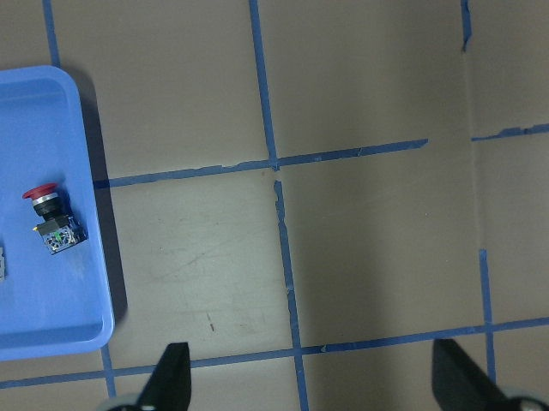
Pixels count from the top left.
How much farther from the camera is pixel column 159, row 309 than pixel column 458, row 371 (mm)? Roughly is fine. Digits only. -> 373
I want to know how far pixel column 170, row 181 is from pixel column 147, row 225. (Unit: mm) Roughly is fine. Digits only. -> 61
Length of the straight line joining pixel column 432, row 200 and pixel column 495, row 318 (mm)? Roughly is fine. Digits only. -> 170
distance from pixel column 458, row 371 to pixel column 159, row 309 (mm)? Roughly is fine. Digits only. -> 432
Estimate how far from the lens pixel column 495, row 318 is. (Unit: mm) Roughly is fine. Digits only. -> 495
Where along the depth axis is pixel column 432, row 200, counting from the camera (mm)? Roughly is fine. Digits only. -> 481
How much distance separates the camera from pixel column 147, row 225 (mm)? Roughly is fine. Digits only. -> 487
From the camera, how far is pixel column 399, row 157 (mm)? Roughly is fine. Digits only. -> 477
